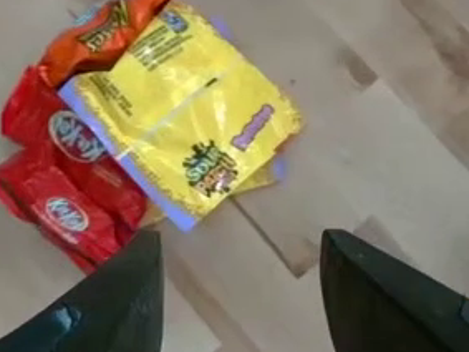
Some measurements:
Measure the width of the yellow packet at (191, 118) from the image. Around 7.2 centimeters.
